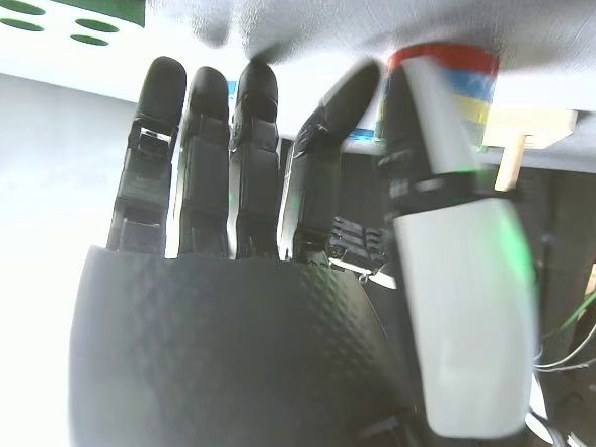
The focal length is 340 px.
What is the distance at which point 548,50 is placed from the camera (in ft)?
0.372

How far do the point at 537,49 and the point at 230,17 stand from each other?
0.347 ft

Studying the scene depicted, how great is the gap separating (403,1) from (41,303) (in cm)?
40.4

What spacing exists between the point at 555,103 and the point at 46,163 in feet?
1.304

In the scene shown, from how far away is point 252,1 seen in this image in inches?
4.23

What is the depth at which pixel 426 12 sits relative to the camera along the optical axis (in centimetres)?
10.1

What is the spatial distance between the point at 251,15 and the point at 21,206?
0.307 meters

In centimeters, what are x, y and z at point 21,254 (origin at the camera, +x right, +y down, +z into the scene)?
(-25.7, 2.9, 31.8)

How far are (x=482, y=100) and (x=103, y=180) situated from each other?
369mm

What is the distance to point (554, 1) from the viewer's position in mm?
85

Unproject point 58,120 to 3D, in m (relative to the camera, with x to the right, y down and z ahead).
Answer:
(-0.217, -0.093, 0.318)

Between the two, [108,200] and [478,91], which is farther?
[108,200]

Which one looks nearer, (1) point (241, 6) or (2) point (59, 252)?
(1) point (241, 6)

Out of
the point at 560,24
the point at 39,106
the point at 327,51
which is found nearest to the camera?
the point at 560,24

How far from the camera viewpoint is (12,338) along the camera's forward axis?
0.324 m

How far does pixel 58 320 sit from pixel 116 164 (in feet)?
0.584

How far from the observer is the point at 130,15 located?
4.31 inches

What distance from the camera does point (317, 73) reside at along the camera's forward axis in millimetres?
174

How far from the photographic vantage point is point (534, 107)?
190 mm

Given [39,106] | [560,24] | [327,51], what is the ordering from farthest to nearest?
[39,106] > [327,51] > [560,24]

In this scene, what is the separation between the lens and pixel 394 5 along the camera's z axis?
0.326 ft

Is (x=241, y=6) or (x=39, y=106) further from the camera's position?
(x=39, y=106)

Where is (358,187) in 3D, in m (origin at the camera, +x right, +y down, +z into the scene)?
(0.151, -0.090, 0.846)
